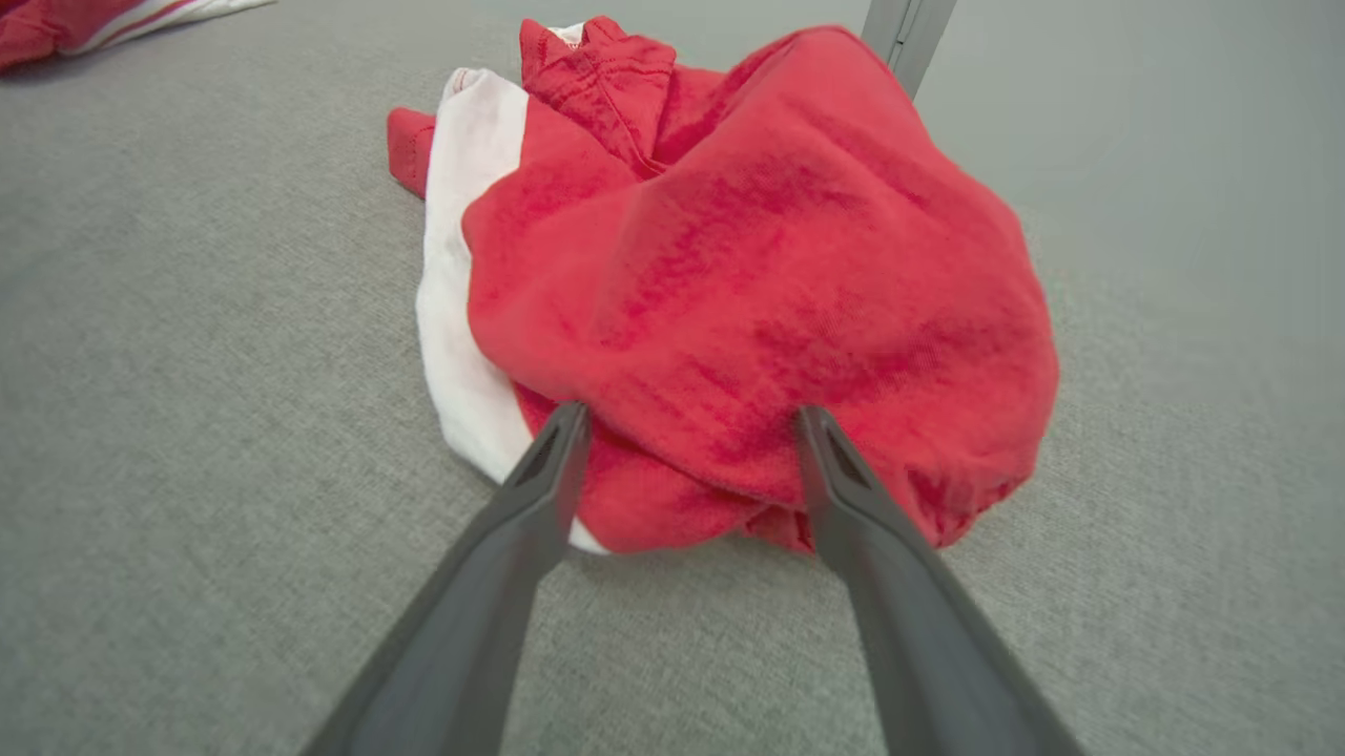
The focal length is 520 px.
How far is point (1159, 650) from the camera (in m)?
0.126
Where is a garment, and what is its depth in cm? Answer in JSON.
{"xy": [721, 255], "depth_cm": 11.2}
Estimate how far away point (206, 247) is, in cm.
18.0
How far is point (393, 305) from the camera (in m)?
0.170
